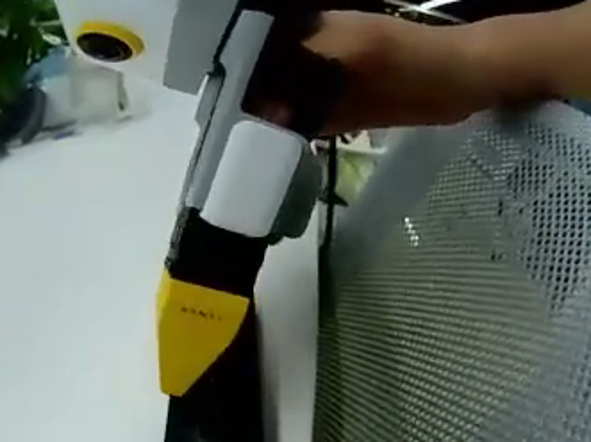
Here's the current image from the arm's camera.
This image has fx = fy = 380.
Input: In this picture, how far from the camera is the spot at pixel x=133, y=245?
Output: 24.8 centimetres
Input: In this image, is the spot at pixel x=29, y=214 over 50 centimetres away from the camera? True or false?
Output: false
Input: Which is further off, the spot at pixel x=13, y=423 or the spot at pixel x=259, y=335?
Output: the spot at pixel x=259, y=335
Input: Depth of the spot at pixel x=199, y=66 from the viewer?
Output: 13.3 centimetres
